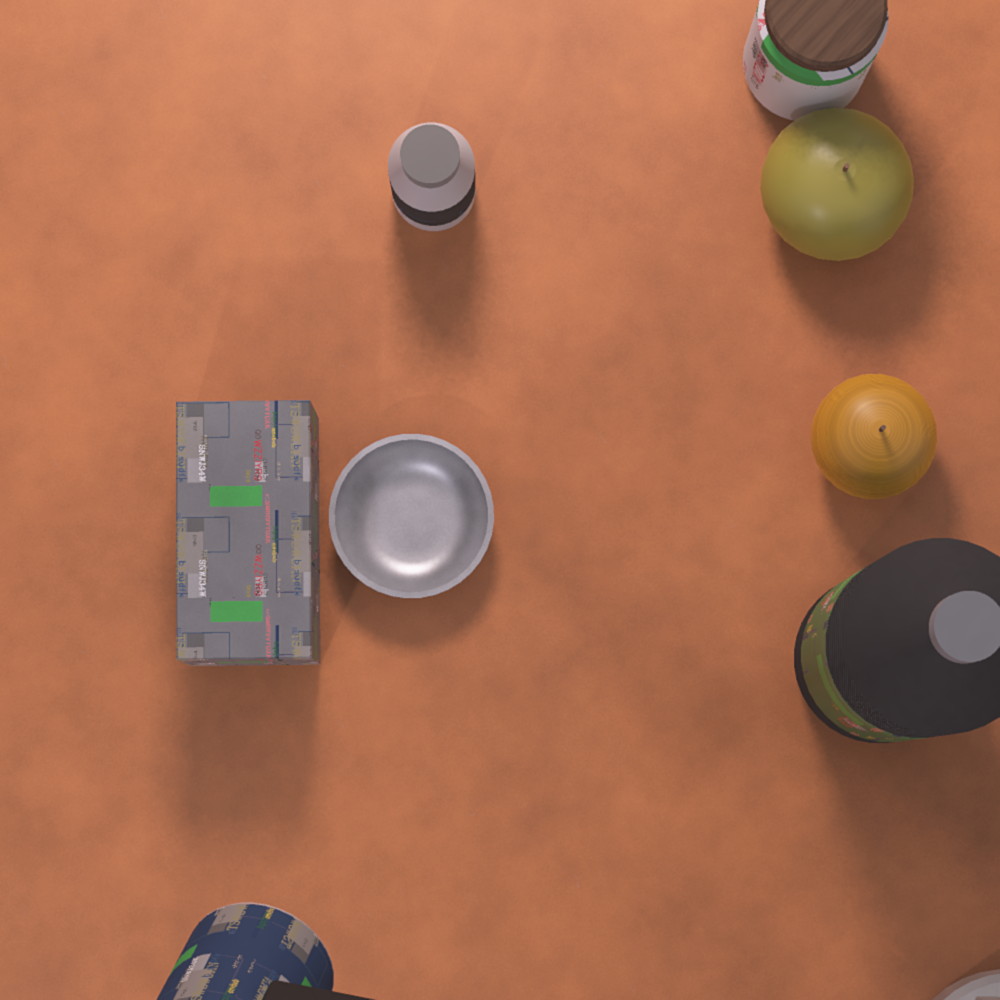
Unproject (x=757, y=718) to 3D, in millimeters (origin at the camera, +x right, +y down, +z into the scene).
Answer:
(134, 114, 1577)

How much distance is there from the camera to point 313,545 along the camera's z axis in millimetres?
1531

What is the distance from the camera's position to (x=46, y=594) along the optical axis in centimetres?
158.3

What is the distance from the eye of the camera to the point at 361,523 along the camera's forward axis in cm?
158.2

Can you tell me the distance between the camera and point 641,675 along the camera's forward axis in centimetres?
157.9

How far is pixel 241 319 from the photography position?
159.7cm

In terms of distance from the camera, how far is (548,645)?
158.1cm

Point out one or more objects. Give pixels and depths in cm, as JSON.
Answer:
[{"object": "box", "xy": [247, 533], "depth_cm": 151.0}]

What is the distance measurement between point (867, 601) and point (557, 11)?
1.417 feet

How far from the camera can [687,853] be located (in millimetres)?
1570

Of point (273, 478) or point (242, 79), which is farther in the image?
point (242, 79)

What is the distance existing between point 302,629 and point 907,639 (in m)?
0.339

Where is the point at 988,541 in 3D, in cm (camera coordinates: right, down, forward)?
(25.6, 2.2, 158.6)

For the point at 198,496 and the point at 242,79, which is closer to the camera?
the point at 198,496

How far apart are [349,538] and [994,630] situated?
41.9 cm

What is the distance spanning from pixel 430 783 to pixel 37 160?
0.390 meters

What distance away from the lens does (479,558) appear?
1.562 meters
